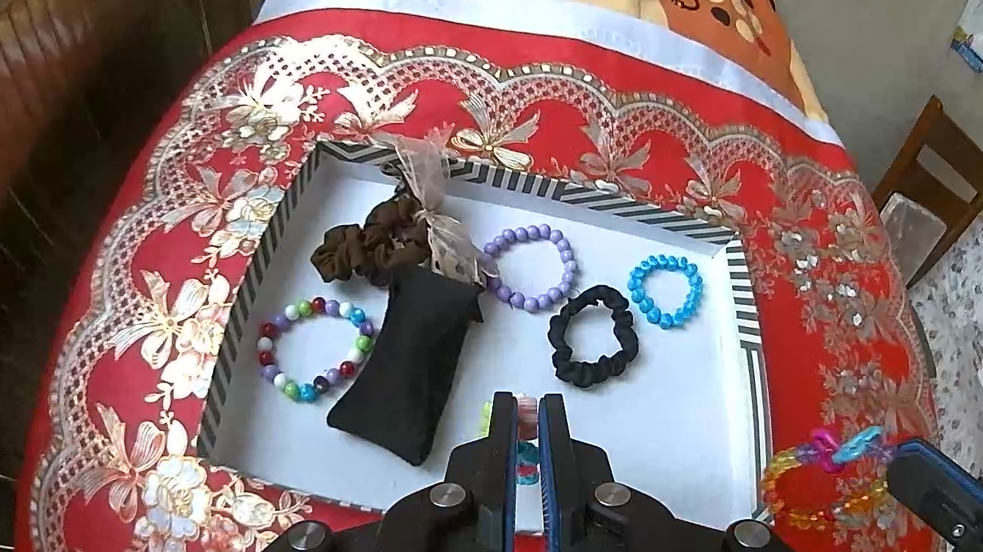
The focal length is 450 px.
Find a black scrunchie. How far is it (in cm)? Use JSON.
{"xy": [576, 372], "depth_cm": 27.1}
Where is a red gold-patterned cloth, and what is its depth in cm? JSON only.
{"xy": [384, 64], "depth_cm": 35.1}
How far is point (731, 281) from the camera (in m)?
0.329
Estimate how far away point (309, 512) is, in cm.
21.0
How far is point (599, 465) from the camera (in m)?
0.093
